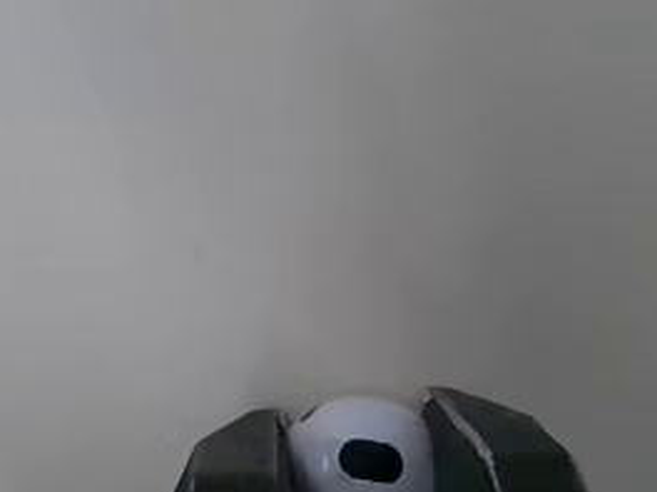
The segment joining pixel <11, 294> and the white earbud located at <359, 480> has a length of 41mm.
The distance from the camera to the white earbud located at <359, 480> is 95mm.
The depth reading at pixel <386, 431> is 96mm.
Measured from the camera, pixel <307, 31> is 96mm away.
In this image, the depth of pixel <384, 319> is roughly 100mm.
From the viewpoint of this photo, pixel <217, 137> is 97mm away.
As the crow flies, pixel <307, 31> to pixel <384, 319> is 30mm.
